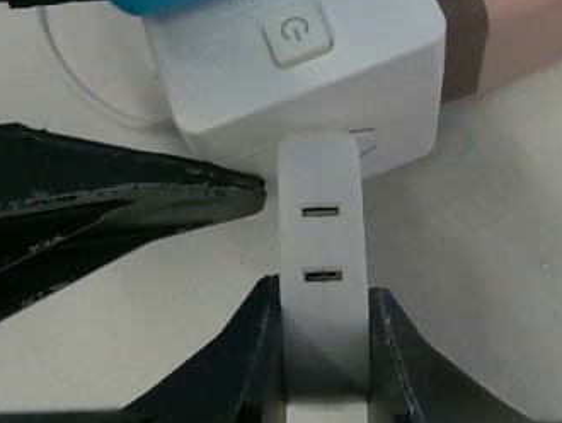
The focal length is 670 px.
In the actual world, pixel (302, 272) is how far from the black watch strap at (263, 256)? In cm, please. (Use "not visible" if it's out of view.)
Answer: not visible
How far does the socket at (305, 57) lie from the point of view of this shot? In cm, please. (Use "not visible" if it's out of view.)
Answer: It's about 13.4 cm away.
